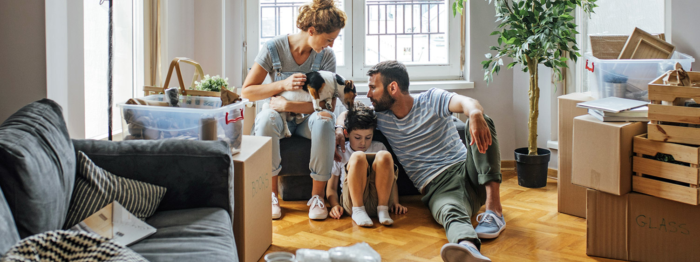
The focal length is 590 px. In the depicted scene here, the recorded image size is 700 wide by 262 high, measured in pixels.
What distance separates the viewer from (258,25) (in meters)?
4.00

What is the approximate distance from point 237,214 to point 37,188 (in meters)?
0.78

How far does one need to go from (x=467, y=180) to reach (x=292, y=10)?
1937mm

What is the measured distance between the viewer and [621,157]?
7.13 feet

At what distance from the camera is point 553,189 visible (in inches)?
134

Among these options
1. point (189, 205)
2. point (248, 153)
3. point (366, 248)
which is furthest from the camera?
point (248, 153)

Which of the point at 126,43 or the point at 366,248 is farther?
the point at 126,43

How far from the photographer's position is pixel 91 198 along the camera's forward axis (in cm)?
165

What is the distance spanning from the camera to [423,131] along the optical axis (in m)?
2.82

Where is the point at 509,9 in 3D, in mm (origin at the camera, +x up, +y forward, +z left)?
(701, 3323, -917)

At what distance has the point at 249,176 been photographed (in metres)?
2.17

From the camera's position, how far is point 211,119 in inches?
82.5

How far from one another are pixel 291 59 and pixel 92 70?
3.16 ft

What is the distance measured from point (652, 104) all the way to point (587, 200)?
17.5 inches

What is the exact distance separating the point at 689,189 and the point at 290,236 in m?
1.59

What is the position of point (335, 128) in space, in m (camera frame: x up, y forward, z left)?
(0.01, 2.99, 0.08)

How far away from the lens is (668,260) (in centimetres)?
214

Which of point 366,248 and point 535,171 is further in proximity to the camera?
point 535,171

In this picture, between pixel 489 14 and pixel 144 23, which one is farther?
pixel 489 14

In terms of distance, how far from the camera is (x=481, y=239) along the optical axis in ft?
8.16

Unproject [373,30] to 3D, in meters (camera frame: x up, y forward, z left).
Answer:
(0.70, 4.09, -0.16)

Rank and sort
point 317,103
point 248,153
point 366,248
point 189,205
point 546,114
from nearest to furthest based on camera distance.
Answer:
point 366,248, point 189,205, point 248,153, point 317,103, point 546,114

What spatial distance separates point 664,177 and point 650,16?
4.30ft
